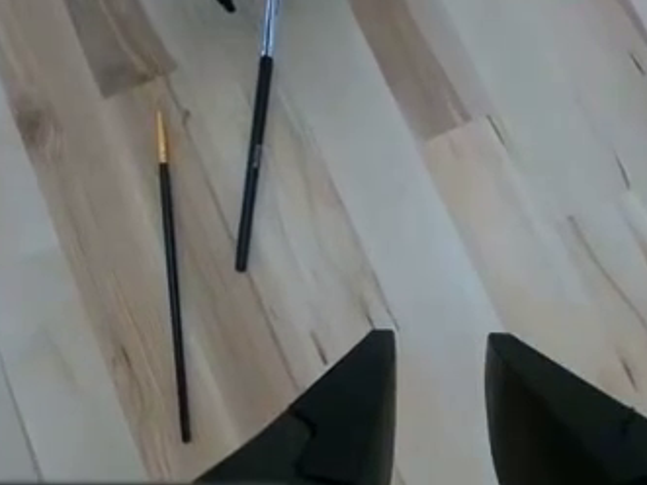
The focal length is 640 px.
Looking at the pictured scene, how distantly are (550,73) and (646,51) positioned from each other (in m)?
0.050

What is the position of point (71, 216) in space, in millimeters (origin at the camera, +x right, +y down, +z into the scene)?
(-120, -13, 316)

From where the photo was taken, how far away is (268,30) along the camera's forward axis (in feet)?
1.056

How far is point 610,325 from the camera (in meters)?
0.285

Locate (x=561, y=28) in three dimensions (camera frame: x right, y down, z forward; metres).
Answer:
(0.120, -0.108, 0.311)

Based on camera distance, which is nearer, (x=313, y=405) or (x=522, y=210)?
(x=313, y=405)

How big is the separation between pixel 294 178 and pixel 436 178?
0.069 m

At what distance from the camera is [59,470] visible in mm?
297

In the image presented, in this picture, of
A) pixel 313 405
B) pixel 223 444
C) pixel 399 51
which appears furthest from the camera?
pixel 399 51

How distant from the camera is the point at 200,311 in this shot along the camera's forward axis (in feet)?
0.996

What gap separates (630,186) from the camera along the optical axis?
295 millimetres

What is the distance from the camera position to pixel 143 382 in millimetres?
300

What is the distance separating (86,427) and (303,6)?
0.745ft

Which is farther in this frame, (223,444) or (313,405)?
(223,444)

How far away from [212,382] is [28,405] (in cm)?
8.5

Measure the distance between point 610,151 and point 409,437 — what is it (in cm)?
16.7

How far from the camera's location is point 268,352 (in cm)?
29.8

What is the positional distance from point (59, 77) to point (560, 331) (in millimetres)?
274

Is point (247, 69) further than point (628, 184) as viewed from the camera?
Yes

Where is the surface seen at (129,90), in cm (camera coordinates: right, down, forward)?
(-9.5, -7.5, 32.4)

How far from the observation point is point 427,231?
0.300m

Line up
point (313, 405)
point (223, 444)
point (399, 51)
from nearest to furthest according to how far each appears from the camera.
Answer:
point (313, 405) → point (223, 444) → point (399, 51)

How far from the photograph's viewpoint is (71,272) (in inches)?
12.28
